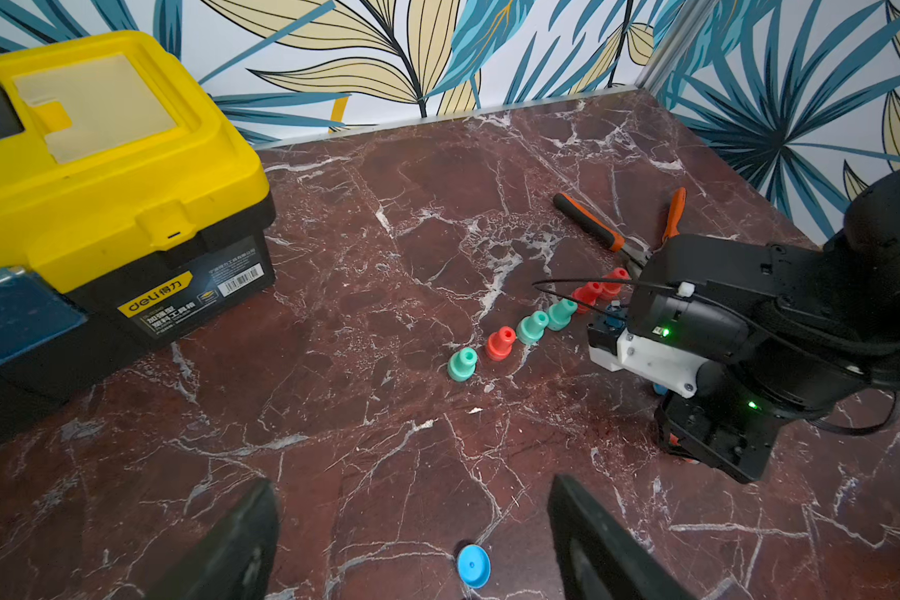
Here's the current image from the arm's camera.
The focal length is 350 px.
- If the toolbox at (94, 203) gets towed away from the middle of the image, which side goes first, right or left?
= left
- If a tag for the gripper must sit beside it facing away from the teal-green cylindrical plastic stamp at (462, 364), should it go on the gripper's right or left side?
= left
- After spinning the image half a turn, is the toolbox at (94, 203) on the right-hand side?
= yes
